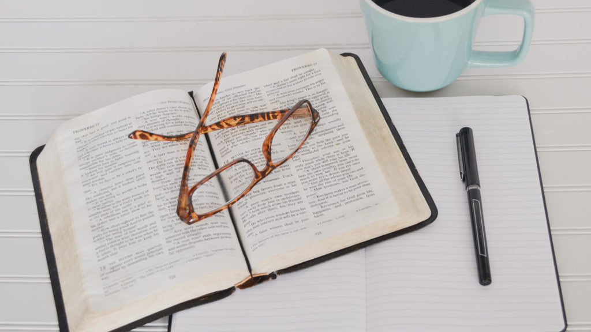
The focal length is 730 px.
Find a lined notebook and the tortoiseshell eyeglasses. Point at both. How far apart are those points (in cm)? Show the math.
Lined notebook: at (429, 252), depth ≈ 60.1 cm
Tortoiseshell eyeglasses: at (239, 167), depth ≈ 62.9 cm
Gap in the image plane ≈ 17.3 cm
Depth gap = 62.9 - 60.1 = 2.8 cm
Total distance = sqrt(gap in the image plane^2 + depth gap^2) = sqrt(17.3^2 + 2.8^2) = 17.5 cm
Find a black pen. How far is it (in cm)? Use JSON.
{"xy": [473, 200], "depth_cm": 61.3}
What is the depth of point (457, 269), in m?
0.592
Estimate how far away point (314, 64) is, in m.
0.677
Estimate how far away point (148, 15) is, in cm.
78.3
